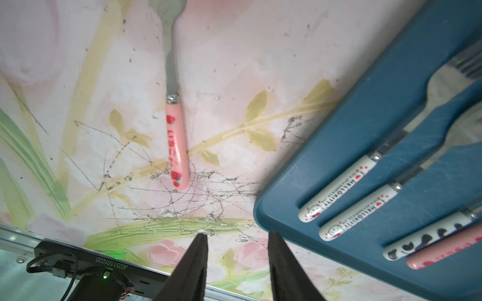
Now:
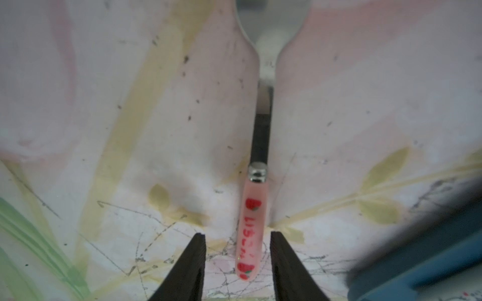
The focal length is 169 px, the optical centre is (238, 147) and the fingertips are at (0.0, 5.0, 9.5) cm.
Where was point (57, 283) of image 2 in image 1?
[44, 197]
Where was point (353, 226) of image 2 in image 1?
[248, 152]
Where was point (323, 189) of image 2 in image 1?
[222, 119]
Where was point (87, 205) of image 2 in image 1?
[67, 124]
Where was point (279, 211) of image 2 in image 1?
[197, 136]
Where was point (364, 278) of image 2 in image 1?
[261, 193]
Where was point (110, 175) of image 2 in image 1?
[82, 100]
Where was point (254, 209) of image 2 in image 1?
[171, 123]
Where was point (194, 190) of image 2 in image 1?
[139, 115]
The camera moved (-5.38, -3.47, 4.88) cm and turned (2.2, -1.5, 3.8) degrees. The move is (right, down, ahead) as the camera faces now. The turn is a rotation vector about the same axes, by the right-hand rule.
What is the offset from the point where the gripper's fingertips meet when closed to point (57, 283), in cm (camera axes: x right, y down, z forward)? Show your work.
In image 1: (44, 197)
Lens distortion: small
Without the rotation = (44, 197) rotated by (-2.2, 1.5, -3.8) degrees = (55, 215)
Disparity in y = 215 - 283 = -68 px
Pixels from centre = 215 - 147 = 68 px
Depth = (focal length × move down - pixels from centre × move ahead) / disparity = (169 × (-3.47) - 68 × 4.88) / (-68) = (-586.43 - 331.84) / (-68) = -918.27 / (-68) = 13.5 cm
Right of the camera ≈ -14.6 cm
Down from the camera ≈ 10.3 cm
Offset = (right, down, depth) - fingertips = (-14.6, 10.3, 13.5) - (0.0, 5.0, 9.5) = (-14.6, 5.3, 4.0) cm
Between the fingers? no
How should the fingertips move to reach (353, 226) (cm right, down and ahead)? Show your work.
In image 1: (248, 152)
Lens distortion: small
Without the rotation = (248, 152) rotated by (-2.2, 1.5, -3.8) degrees = (253, 158)
Disparity in x = 253 - 353 = -100 px
Pixels from centre = 253 - 238 = 15 px
Depth = (focal length × move right - pixels from centre × move ahead) / disparity = (169 × (-5.38) - 15 × 4.88) / (-100) = (-909.22 - 73.2) / (-100) = -982.42 / (-100) = 9.8 cm
Right of the camera ≈ 6.7 cm
Down from the camera ≈ 4.3 cm
Offset = (right, down, depth) - fingertips = (6.7, 4.3, 9.8) - (0.0, 5.0, 9.5) = (6.7, -0.7, 0.3) cm
Between the fingers? no
